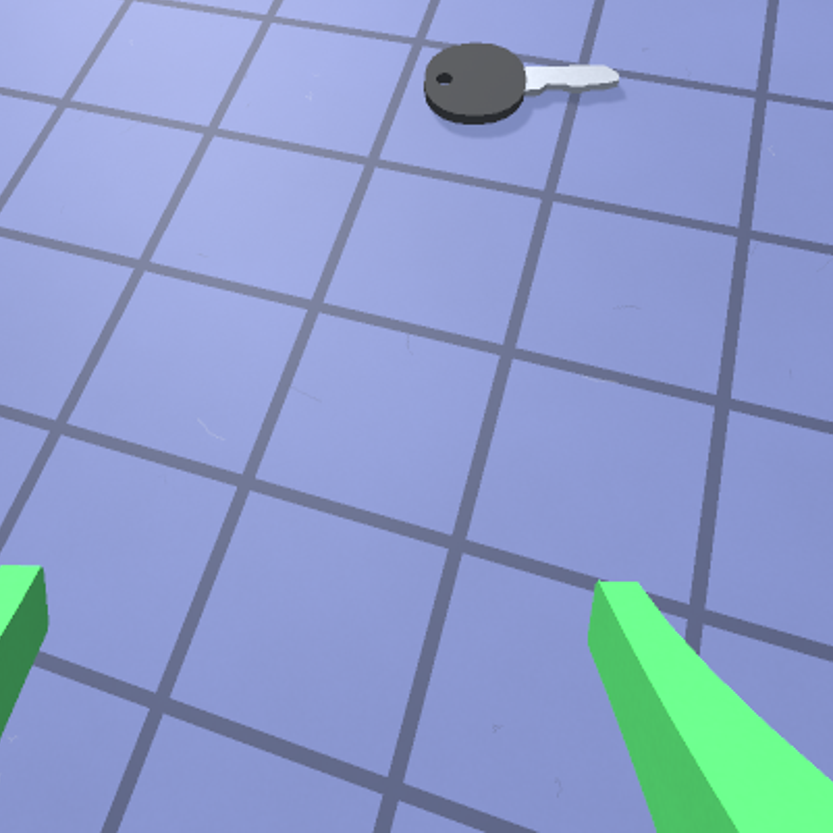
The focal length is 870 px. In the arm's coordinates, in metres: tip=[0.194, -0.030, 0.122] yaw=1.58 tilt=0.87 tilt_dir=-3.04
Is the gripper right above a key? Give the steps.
Key: at (499, 82)
Spot straight below the gripper: (348, 674)
Error right in the picture ~ 0.035 m
Error up in the picture ~ 0.135 m
Picture right, in the arm's axes = (cos(yaw), sin(yaw)) = (cos(1.58), sin(1.58)) = (-0.009, 1.000)
Picture up, in the arm's axes = (-sin(yaw), cos(yaw)) = (-1.000, -0.009)
Move = error right * picture right + error up * picture up = 0.035 * (-0.009, 1.000) + 0.135 * (-1.000, -0.009) = (-0.135, 0.034) m
Goal = tip + move = (0.194, -0.030) + (-0.135, 0.034) = (0.059, 0.004) m
Length of the move = sqrt((-0.135)**2 + 0.034**2) = 0.139 m
Lined up (within 0.02 m)? 0.139 >= 0.02, so no
